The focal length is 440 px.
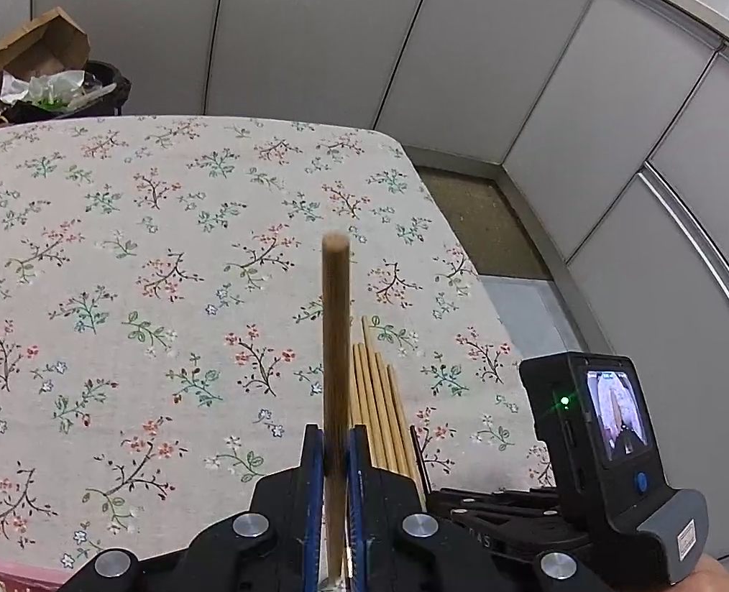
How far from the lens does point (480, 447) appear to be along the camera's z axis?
13.04 inches

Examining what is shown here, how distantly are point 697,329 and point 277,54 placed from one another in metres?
0.979

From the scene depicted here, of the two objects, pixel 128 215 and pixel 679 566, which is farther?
pixel 128 215

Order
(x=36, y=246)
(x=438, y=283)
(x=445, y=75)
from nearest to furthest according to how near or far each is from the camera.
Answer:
(x=36, y=246) < (x=438, y=283) < (x=445, y=75)

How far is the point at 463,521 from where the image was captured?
0.197 meters

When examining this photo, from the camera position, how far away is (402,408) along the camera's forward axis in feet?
1.097

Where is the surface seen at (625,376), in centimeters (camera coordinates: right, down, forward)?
(14.1, 4.0, 20.6)

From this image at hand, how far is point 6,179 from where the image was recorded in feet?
1.130

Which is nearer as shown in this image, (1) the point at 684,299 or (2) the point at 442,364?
(2) the point at 442,364

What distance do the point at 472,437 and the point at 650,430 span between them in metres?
0.164

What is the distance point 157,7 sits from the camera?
665 millimetres

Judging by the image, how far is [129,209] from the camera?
0.376 metres

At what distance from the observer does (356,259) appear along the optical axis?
1.391ft

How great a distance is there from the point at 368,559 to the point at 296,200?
0.414 metres

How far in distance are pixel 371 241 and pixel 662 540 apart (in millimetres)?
371

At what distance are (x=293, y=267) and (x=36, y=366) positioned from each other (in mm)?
234

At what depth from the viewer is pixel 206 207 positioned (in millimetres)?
406

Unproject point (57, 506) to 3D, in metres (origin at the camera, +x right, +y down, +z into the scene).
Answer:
(-0.192, 0.129, 0.206)

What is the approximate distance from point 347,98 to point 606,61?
61.7 centimetres

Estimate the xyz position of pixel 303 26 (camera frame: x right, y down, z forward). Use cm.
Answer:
(-11.7, -56.0, 78.8)

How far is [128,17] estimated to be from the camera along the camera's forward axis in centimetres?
65.9

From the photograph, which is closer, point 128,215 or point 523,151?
point 128,215

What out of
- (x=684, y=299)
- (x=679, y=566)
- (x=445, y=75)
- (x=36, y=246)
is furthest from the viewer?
(x=445, y=75)
